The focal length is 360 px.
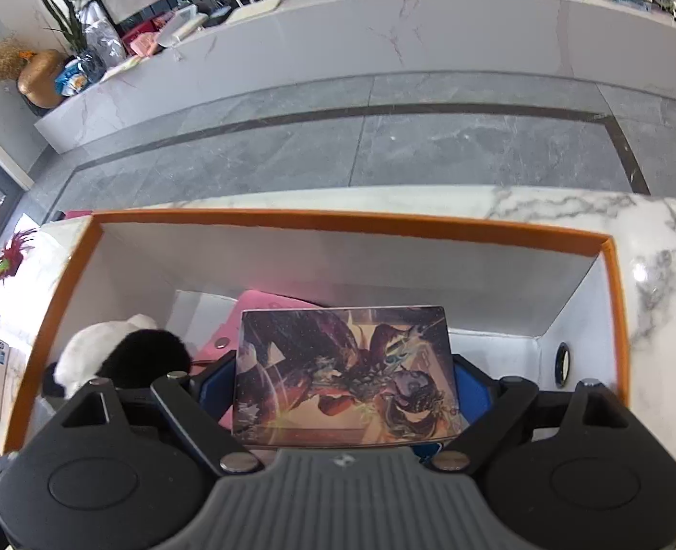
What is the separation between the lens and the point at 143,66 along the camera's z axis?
114.8cm

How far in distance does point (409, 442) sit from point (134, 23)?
1.937 m

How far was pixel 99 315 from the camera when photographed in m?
0.214

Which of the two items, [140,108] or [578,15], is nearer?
[578,15]

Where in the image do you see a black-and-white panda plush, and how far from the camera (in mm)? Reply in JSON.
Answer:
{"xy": [112, 357], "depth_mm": 151}

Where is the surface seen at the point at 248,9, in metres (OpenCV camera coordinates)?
(-0.328, -0.949, 1.004)

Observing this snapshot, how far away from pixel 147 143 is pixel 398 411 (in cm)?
158.0

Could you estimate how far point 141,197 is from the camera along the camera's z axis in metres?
1.124

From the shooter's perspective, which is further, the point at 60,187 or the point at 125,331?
the point at 60,187

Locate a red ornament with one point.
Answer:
[11, 256]

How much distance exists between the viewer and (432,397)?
117mm

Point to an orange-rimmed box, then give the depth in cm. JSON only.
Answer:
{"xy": [353, 219], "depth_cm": 14.4}

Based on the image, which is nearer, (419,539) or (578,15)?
(419,539)

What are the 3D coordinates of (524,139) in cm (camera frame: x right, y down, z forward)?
(49.2, -36.1, 81.6)

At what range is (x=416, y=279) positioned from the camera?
0.566 ft

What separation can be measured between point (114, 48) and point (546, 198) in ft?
6.216

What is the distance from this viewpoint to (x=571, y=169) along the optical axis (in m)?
0.736

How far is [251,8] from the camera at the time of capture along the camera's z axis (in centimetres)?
99.7

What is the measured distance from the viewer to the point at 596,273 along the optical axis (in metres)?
0.118

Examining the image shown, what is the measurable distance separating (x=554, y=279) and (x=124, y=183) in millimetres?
1475
